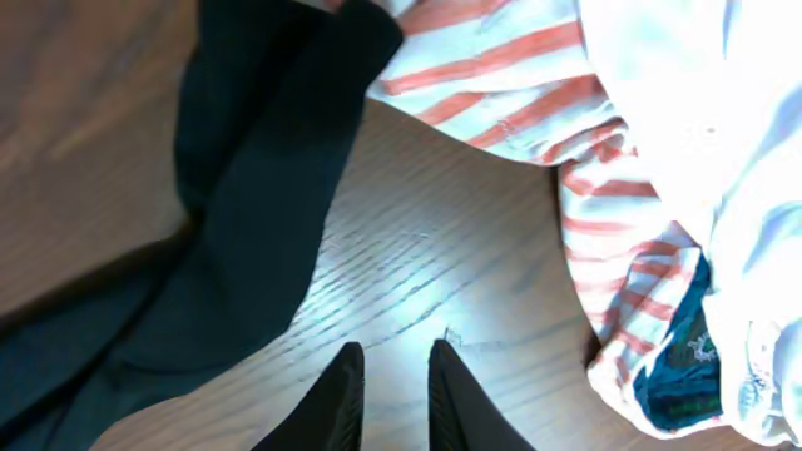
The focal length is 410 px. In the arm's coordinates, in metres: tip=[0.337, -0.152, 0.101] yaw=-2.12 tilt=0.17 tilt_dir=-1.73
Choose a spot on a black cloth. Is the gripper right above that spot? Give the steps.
Black cloth: at (154, 330)
Spot straight below the gripper: (361, 214)
Offset right in the picture ≈ -0.107 m
Offset up in the picture ≈ -0.057 m
Picture right, in the arm's axes = (cos(yaw), sin(yaw)) = (cos(-2.12), sin(-2.12)) = (-0.522, -0.853)
Picture up, in the arm's axes = (-sin(yaw), cos(yaw)) = (0.853, -0.522)
Move = offset right × picture right + offset up × picture up = -0.107 × (-0.522, -0.853) + (-0.057) × (0.853, -0.522) = (0.007, 0.121) m
Target = tip + move = (0.337, -0.152) + (0.007, 0.121) = (0.344, -0.031) m
Distance to move = √(0.007² + 0.121²) = 0.121 m
Lined up (within 0.02 m)? 0.121 ≥ 0.02, so no
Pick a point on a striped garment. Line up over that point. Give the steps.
Striped garment: at (489, 75)
Spot straight below the gripper: (361, 214)
Offset right in the picture ≈ 0.046 m
Offset up in the picture ≈ 0.065 m
Picture right, in the arm's axes = (cos(yaw), sin(yaw)) = (cos(-2.12), sin(-2.12)) = (-0.522, -0.853)
Picture up, in the arm's axes = (-sin(yaw), cos(yaw)) = (0.853, -0.522)
Move = offset right × picture right + offset up × picture up = 0.046 × (-0.522, -0.853) + 0.065 × (0.853, -0.522) = (0.031, -0.073) m
Target = tip + move = (0.337, -0.152) + (0.031, -0.073) = (0.368, -0.225) m
Distance to move = √(0.031² + (-0.073)²) = 0.079 m
Lined up before moving (within 0.02 m)? 0.079 ≥ 0.02, so no
